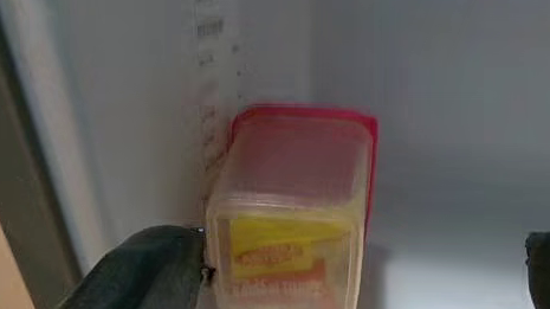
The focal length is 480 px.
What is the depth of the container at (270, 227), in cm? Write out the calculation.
Real size ≈ 5.8 cm
Opposite edges: (207, 220), (363, 239)
Apparent size = √((363 - 207)² + (239 - 220)²) = 157 px
Depth = focal length · real size / apparent size = 480 · 5.8 / 157 = 17.7 cm
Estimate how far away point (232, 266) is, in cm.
18.2
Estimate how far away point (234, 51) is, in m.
0.234
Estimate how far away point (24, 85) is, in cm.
12.3
